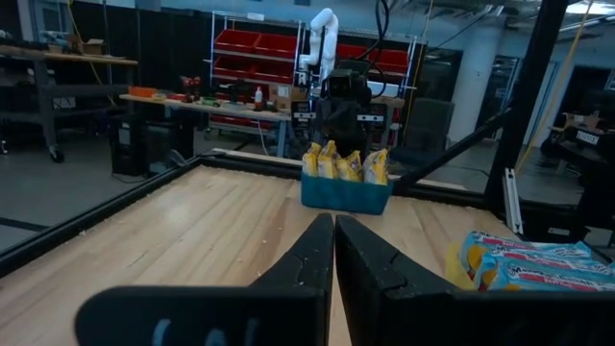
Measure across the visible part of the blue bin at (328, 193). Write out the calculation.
Actual size ≈ 17.3 cm
Edges: (301, 190), (387, 199)
Size in the image = √((387 - 301)² + (199 - 190)²) = 86 px
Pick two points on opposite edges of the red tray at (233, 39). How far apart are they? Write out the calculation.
Actual size ≈ 56.0 cm
Edges: (217, 38), (255, 43)
Size in the image = √((255 - 217)² + (43 - 38)²) = 38 px
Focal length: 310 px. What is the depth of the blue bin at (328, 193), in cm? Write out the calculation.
Distance from the camera = focal length × actual size / size in the image = 310 × 17.3 / 86 = 62.4 cm
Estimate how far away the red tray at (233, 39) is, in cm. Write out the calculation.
Distance from the camera = focal length × actual size / size in the image = 310 × 56.0 / 38 = 456.8 cm
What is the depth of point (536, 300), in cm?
3.5
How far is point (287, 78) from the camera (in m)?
4.559
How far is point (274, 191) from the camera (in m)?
0.687
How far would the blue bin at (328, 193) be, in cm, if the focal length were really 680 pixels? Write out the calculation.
Distance from the camera = focal length × actual size / size in the image = 680 × 17.3 / 86 = 136.8 cm
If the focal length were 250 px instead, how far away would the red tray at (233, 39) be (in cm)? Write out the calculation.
Distance from the camera = focal length × actual size / size in the image = 250 × 56.0 / 38 = 368.4 cm
